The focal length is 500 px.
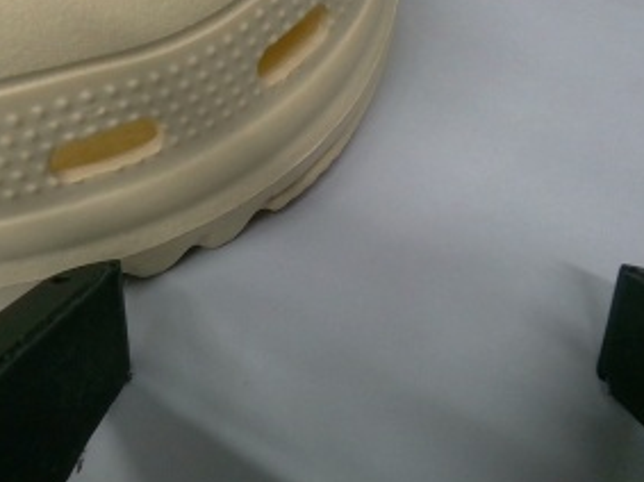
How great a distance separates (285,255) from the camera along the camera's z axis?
0.114 meters

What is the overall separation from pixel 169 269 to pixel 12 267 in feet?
0.111

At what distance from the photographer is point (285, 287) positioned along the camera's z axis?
11.1 cm

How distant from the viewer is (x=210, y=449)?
0.319 feet

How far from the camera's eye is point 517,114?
0.131 meters

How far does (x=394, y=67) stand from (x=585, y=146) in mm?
54

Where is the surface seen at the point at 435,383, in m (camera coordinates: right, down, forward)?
(0.023, 0.029, 0.102)

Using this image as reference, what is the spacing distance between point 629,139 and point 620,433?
0.239 feet

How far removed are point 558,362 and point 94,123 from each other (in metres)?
0.099

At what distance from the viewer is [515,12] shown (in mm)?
146

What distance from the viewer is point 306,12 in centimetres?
8.5

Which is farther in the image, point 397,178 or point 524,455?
point 397,178

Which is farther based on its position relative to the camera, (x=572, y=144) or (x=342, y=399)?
(x=572, y=144)

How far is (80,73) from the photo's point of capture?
6.9 centimetres

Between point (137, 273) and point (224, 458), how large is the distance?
42mm

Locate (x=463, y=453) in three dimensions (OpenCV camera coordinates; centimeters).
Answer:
(2.7, 4.1, 9.6)

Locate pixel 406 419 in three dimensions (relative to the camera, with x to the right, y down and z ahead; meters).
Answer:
(0.017, 0.036, 0.099)

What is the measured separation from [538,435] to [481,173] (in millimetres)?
61

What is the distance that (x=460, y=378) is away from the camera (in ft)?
0.335

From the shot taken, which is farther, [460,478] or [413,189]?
[413,189]

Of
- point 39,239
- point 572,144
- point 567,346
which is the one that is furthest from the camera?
point 572,144

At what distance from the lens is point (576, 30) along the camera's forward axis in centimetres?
14.3

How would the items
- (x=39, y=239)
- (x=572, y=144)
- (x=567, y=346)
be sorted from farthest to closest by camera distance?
(x=572, y=144) > (x=567, y=346) > (x=39, y=239)
